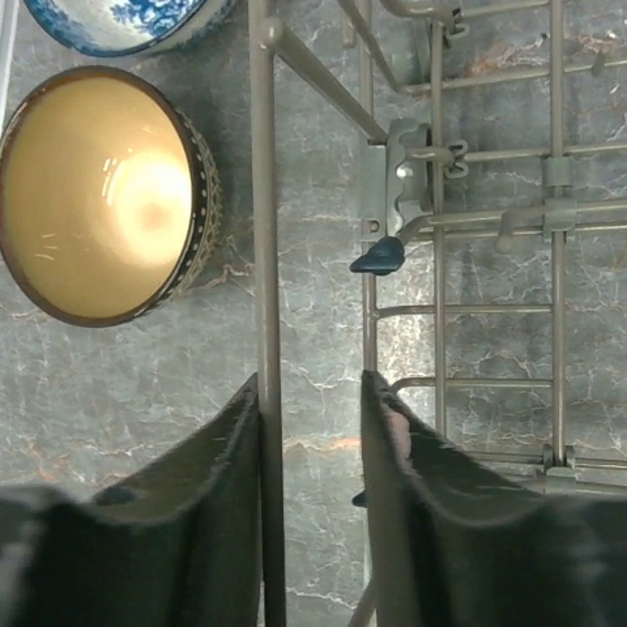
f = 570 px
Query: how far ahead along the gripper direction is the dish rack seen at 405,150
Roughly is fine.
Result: Still 0.09 meters.
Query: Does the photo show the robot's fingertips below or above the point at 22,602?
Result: In the photo, the robot's fingertips are above the point at 22,602.
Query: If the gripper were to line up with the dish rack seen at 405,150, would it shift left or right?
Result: Right.
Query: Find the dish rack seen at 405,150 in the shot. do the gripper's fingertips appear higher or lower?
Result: The gripper's fingertips are lower in the shot.
